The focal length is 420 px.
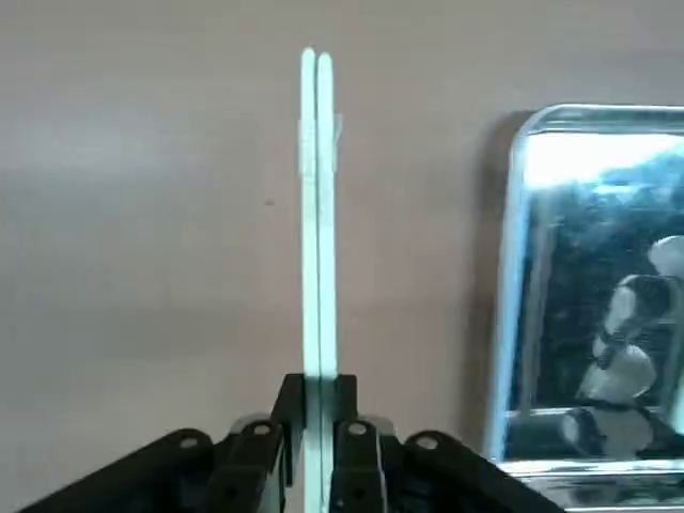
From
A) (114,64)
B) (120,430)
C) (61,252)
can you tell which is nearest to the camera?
(114,64)

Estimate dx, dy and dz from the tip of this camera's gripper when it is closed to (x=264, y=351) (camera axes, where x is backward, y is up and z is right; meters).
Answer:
(-0.119, -0.008, -0.044)

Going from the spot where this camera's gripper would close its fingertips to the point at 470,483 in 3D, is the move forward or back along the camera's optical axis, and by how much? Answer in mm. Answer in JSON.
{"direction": "back", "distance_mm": 69}

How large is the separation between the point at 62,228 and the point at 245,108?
0.136 metres

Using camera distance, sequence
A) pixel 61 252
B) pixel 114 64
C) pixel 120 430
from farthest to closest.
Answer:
pixel 120 430 → pixel 61 252 → pixel 114 64

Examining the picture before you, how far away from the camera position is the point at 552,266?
269mm

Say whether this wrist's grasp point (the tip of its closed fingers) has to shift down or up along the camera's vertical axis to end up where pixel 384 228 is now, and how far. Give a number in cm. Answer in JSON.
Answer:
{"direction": "up", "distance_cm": 7.2}

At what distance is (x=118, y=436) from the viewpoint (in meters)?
0.284

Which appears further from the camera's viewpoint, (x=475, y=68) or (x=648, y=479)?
(x=648, y=479)

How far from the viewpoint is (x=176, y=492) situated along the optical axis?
0.098 meters

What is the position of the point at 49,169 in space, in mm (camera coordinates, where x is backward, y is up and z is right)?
(-248, 56, -178)

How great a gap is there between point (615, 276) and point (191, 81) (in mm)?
294

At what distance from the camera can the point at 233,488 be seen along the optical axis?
0.079 meters

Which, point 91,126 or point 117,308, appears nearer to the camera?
point 91,126

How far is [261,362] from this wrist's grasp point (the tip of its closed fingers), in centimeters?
13.1

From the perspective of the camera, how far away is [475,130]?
253 millimetres

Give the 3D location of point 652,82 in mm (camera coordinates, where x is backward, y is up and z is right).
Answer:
(-251, 110, 188)

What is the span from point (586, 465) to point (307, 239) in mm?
282

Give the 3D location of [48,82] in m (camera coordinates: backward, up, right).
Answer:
(-0.239, 0.105, -0.172)

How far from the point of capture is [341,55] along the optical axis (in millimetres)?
242

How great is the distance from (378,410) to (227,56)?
0.246 meters

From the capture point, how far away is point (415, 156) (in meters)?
0.255

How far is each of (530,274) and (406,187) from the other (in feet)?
0.326

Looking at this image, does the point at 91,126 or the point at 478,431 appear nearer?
the point at 91,126

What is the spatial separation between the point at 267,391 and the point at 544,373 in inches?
7.43

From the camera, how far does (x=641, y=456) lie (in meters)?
0.294

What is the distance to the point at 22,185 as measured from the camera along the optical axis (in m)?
0.250
